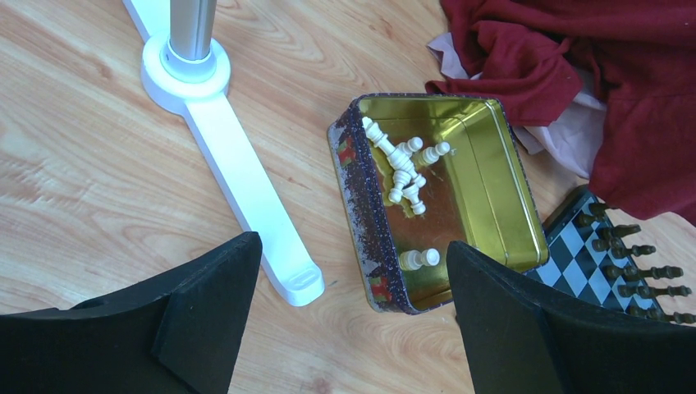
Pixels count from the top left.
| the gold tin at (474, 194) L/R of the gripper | Right |
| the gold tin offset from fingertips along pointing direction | 16.3 centimeters |
